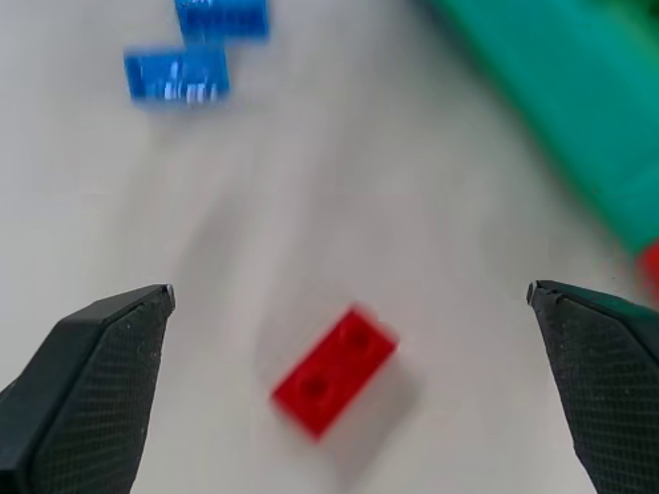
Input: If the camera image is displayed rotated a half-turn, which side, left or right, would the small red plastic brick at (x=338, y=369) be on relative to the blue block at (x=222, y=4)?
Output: Left.
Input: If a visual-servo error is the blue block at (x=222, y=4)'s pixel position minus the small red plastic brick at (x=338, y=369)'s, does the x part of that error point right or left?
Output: Left.
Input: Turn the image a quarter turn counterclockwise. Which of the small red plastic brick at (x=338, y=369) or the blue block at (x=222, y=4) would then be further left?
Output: The blue block.
